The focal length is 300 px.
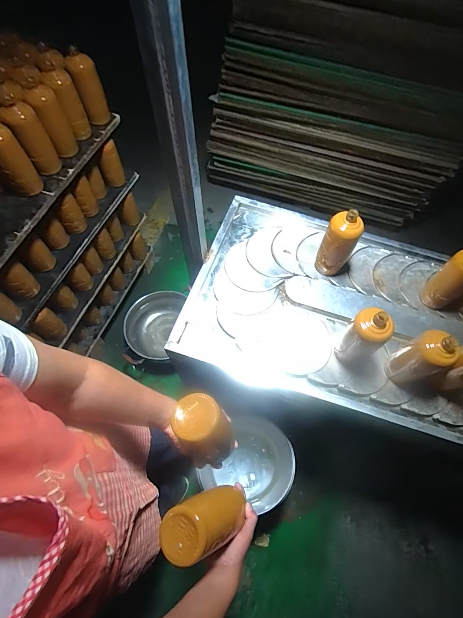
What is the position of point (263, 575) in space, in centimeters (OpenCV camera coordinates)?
(12.3, 100.1, 100.1)

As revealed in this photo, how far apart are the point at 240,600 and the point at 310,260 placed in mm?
1200

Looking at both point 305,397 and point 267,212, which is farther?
point 267,212

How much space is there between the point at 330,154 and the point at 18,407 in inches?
65.44

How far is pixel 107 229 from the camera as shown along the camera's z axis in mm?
1236

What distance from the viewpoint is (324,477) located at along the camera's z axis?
1.15m

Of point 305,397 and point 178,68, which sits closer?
point 178,68

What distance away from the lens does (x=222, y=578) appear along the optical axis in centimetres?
42.2

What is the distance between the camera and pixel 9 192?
90.1 centimetres

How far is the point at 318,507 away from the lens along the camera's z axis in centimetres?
110.2

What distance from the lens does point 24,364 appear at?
0.29 metres

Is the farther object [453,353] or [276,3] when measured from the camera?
[276,3]

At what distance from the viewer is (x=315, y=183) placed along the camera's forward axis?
1.70 meters

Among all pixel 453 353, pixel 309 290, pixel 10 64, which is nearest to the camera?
pixel 453 353

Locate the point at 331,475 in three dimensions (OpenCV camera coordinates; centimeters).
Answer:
(41.9, 70.0, 114.3)

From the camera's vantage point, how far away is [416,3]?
1.05m

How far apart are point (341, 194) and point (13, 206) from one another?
59.23 inches

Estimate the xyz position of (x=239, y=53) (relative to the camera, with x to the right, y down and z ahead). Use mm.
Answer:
(42, -1007, 1311)

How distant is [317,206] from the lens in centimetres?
180.7

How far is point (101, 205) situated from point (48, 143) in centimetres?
29.7

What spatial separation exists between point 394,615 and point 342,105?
2.04 m

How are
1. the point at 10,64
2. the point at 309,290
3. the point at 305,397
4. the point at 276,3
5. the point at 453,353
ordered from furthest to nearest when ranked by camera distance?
the point at 276,3 → the point at 10,64 → the point at 309,290 → the point at 305,397 → the point at 453,353

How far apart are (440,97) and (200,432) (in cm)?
155.1
